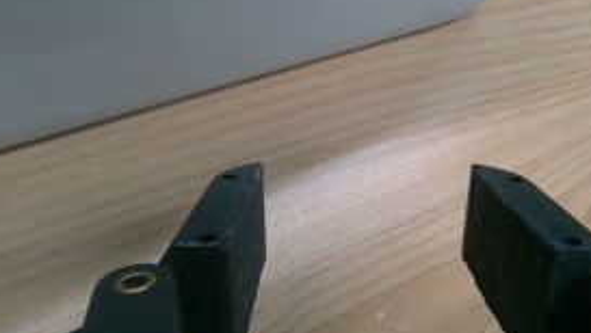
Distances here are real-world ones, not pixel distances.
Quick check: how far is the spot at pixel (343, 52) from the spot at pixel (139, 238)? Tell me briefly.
approx 0.10 metres
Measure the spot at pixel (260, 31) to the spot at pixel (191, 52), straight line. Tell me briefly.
Approximately 0.02 metres.
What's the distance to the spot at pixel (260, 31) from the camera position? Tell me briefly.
0.14 metres.
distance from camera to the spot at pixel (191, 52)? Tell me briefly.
0.13 metres.
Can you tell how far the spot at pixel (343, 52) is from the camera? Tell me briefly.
About 0.18 metres from the camera.
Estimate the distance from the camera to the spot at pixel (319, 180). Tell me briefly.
Roughly 0.15 metres.
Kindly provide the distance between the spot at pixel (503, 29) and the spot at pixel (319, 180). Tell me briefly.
Around 0.13 metres.
